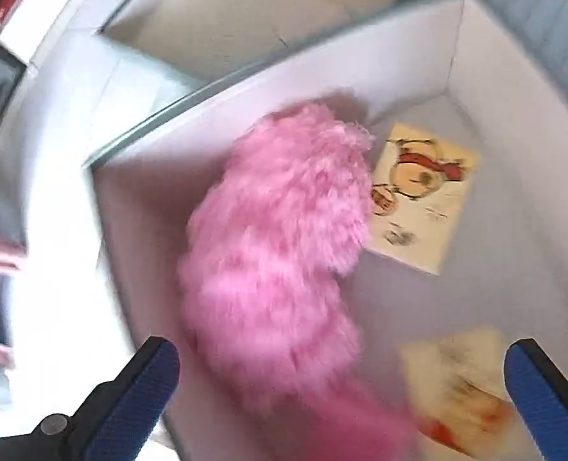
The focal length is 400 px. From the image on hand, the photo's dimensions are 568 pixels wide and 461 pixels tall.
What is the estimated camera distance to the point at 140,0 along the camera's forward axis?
13.93 inches

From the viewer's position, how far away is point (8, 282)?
42.2cm

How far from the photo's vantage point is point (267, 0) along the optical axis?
337 millimetres

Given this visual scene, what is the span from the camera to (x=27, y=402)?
0.377m

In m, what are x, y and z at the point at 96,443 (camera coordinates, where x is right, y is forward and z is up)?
(-0.040, 0.066, -0.043)

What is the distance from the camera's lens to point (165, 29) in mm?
356

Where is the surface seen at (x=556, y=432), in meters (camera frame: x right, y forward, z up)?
(0.060, 0.065, -0.047)

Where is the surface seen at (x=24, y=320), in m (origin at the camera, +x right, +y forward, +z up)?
(-0.321, 0.400, -0.108)

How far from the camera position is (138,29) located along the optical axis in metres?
0.363

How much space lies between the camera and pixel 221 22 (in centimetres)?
34.2

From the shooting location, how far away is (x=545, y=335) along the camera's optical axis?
197 mm

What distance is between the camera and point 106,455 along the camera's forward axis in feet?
0.224

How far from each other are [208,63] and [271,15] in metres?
0.074
